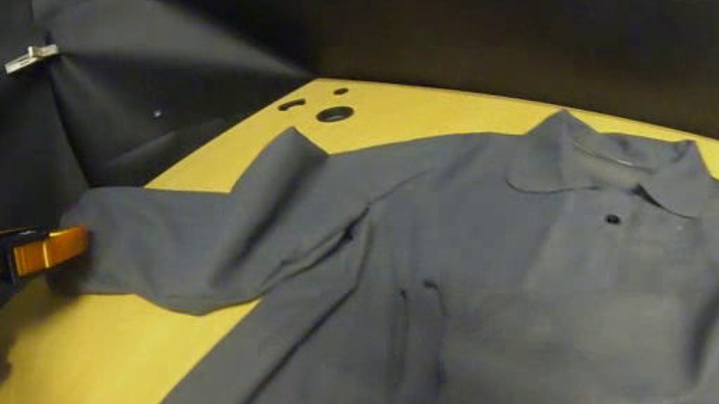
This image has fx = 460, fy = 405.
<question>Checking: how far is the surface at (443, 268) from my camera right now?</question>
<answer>333 mm</answer>
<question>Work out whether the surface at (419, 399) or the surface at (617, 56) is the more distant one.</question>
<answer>the surface at (617, 56)</answer>
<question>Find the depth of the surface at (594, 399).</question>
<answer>188 mm</answer>
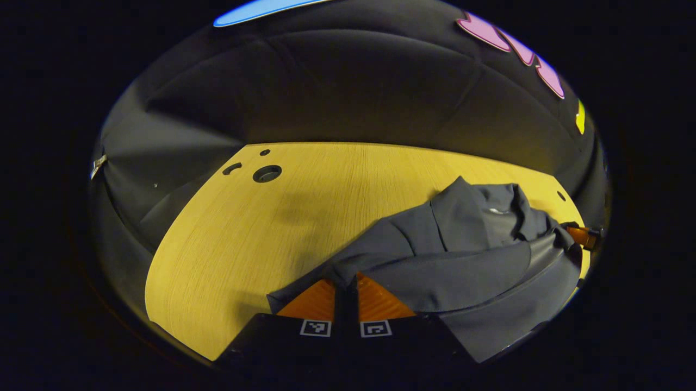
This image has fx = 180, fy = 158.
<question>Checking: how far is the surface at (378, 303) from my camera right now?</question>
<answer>89 mm</answer>
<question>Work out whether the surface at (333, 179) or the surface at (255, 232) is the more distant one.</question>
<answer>the surface at (333, 179)</answer>
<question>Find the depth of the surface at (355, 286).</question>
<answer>114 mm</answer>
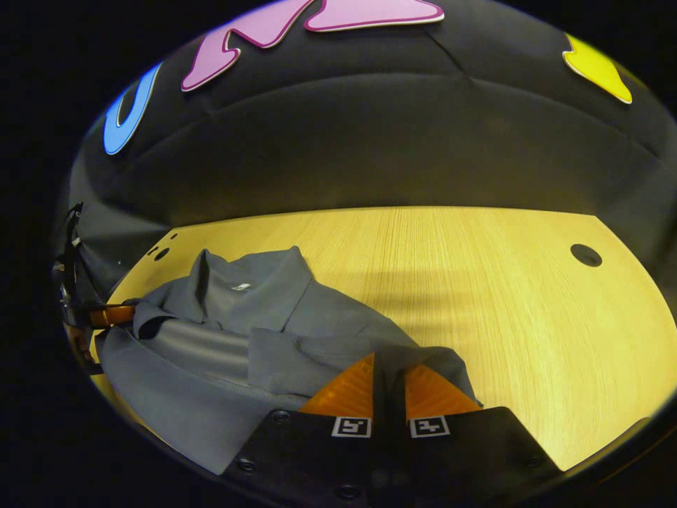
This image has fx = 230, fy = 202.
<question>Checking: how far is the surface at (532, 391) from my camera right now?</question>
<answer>84 mm</answer>
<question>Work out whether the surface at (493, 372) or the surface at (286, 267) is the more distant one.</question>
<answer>the surface at (286, 267)</answer>
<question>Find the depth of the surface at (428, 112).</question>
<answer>194 mm</answer>
